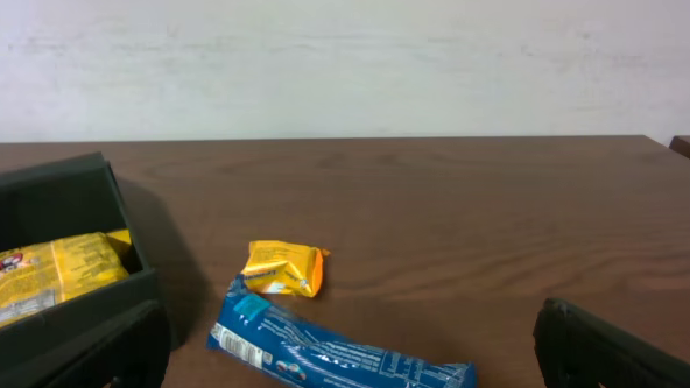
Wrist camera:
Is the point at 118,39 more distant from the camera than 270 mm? Yep.
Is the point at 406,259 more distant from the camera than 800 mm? Nope.
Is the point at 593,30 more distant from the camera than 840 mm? Nope.
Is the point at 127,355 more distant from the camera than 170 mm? Nope.
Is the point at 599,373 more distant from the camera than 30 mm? Yep.
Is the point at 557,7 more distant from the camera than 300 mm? Yep.
